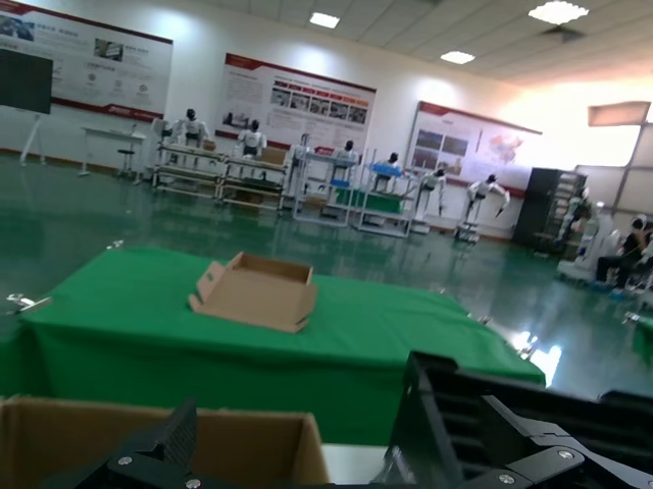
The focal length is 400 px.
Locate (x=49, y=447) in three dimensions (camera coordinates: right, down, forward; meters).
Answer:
(-0.218, 0.163, 0.314)

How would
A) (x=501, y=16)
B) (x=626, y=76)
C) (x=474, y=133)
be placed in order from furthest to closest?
1. (x=474, y=133)
2. (x=626, y=76)
3. (x=501, y=16)

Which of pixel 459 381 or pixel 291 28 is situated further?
pixel 291 28

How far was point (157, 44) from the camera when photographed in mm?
6770

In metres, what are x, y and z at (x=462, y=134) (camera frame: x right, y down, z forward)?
(2.705, -2.101, 7.768)

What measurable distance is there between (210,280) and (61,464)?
74.9cm

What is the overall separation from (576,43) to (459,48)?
172.7 cm

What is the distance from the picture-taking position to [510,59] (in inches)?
262.88

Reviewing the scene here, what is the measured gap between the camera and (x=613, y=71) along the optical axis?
20.628ft

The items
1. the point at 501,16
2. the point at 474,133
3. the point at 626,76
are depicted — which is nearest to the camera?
the point at 501,16

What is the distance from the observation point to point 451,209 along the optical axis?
26.080 feet

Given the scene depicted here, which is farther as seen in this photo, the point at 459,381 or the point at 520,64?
the point at 520,64

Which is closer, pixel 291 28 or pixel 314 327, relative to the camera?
pixel 314 327

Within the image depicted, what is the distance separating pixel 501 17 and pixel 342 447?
6.32 metres

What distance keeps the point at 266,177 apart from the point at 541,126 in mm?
5539

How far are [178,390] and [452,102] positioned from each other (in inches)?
317.69

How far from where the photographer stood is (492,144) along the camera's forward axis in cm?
783.8

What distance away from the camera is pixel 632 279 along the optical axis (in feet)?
18.38

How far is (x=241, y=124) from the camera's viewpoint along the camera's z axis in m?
7.39

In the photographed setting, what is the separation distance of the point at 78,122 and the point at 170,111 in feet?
4.96

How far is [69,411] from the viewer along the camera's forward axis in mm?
311

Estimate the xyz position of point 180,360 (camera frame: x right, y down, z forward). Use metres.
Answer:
(-0.293, 0.240, 0.814)

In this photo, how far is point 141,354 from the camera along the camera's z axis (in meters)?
0.80
